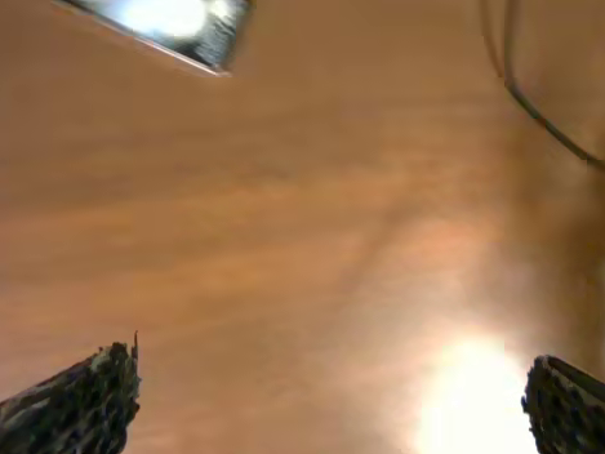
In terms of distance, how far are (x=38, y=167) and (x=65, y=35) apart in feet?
0.317

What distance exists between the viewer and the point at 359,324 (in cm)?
32.7

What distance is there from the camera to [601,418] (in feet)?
0.225

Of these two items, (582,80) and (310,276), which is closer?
(310,276)

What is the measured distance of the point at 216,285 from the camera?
0.311 meters

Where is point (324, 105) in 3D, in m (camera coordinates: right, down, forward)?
(0.019, -0.099, 0.341)

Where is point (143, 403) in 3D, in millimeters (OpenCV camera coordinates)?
(-107, 120, 294)

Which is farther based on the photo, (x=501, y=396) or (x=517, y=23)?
(x=517, y=23)

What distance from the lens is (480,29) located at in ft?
1.240

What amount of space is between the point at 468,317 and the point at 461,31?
0.852 feet

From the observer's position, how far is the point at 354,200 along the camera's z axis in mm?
337

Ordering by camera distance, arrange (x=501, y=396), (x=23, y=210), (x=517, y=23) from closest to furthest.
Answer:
1. (x=23, y=210)
2. (x=501, y=396)
3. (x=517, y=23)

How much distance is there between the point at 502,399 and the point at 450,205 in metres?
0.173

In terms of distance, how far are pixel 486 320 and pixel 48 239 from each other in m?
0.341

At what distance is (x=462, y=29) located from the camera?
37.4cm

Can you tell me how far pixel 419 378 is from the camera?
0.332m

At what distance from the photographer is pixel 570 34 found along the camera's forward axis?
1.309 ft
